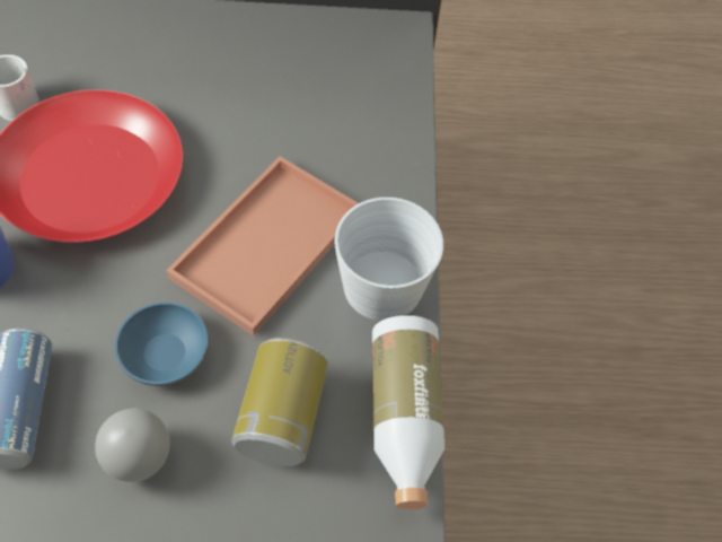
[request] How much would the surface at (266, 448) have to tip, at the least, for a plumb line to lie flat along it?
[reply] About 0°
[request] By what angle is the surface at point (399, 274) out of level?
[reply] About 0°
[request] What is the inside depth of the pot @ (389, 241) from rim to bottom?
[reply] About 8.7 centimeters
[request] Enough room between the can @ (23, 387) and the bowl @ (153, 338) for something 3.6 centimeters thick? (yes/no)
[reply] Yes
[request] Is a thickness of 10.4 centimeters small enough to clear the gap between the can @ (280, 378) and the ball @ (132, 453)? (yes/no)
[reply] No
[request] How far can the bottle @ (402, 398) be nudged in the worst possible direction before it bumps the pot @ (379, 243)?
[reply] About 2.2 centimeters
